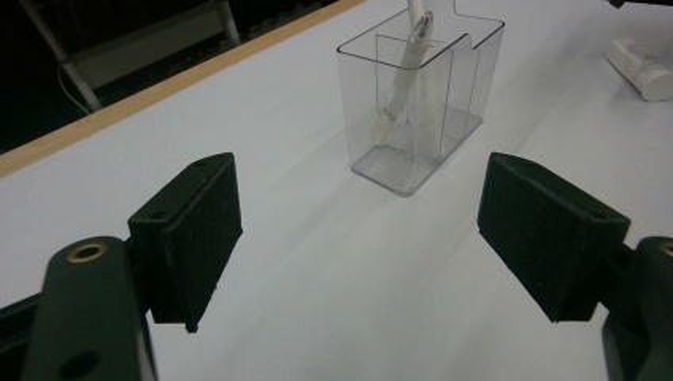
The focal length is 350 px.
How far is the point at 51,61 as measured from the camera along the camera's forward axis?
1.39 metres

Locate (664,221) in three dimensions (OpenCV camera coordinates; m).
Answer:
(0.210, 0.020, 0.220)

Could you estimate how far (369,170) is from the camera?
0.27 meters

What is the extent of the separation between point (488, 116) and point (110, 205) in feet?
1.14

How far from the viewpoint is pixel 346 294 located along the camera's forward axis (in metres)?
0.21

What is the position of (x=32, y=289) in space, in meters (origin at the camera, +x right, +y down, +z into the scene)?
(-0.212, 0.069, 0.239)

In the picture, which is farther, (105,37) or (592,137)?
(105,37)

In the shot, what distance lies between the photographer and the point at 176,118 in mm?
388

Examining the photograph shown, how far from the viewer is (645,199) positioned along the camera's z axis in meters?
0.23

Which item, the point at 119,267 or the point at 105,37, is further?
the point at 105,37

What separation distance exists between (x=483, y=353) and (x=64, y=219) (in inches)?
12.99

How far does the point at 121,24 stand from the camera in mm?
1555

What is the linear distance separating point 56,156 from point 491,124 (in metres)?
0.44

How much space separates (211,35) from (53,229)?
177.5 cm

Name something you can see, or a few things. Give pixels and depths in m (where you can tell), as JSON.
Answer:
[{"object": "white toothbrush", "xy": [405, 67], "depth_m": 0.198}, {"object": "clear plastic divided box", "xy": [421, 96]}]

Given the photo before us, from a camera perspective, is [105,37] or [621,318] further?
[105,37]

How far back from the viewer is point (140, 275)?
7.2 centimetres

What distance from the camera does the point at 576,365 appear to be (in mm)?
167
